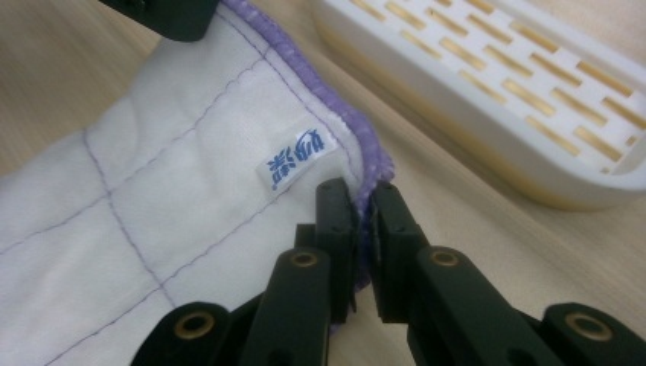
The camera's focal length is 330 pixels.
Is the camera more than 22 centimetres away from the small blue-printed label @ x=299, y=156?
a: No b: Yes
a: No
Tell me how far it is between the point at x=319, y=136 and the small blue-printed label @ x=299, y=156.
0.8 centimetres
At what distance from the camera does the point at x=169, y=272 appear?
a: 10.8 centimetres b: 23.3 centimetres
a: 10.8 centimetres
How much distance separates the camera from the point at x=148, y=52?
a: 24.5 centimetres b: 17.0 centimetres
b: 17.0 centimetres
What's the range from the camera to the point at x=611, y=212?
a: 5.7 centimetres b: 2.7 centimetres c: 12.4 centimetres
c: 12.4 centimetres
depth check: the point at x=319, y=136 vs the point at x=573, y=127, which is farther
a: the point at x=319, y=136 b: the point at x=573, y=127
b: the point at x=573, y=127
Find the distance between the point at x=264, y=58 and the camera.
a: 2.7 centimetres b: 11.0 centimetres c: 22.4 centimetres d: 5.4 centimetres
b: 11.0 centimetres
